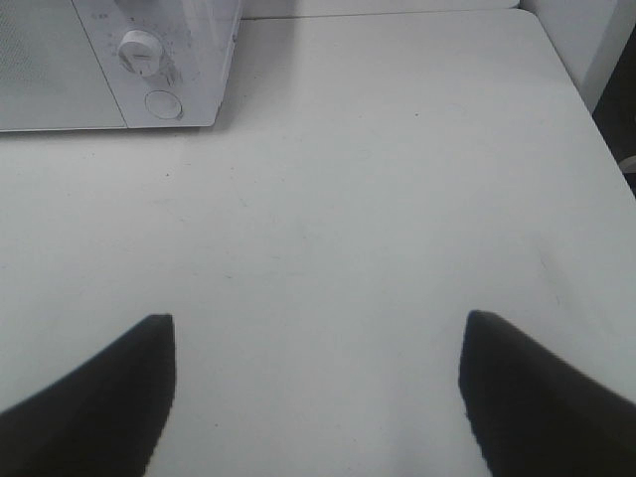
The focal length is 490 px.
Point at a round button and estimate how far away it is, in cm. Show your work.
Position in the image: (161, 104)
Opposite edges: (145, 105), (181, 105)
Size in pixels = 181 - 145 = 36 px
Actual size ≈ 3.6 cm
Depth = focal length · actual size / size in pixels = 490 · 3.6 / 36 = 49.0 cm
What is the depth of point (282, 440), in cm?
34.0
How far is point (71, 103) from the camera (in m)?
0.505
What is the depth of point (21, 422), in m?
0.072
